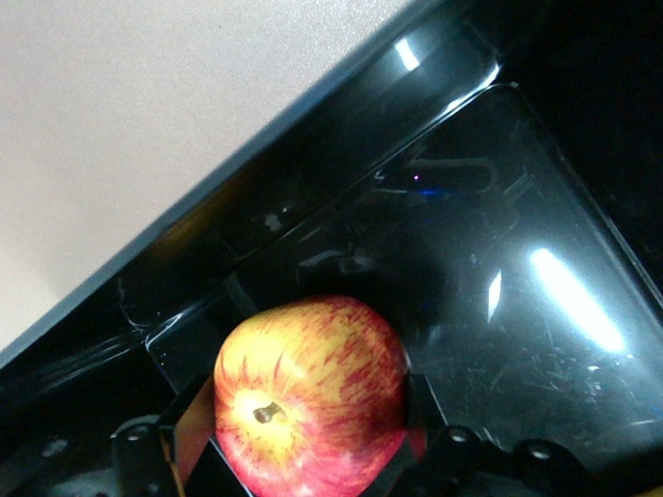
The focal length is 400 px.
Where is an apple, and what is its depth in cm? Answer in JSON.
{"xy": [309, 373], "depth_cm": 12.7}
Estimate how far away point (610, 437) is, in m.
0.169
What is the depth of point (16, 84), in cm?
20.9
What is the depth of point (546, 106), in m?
0.147
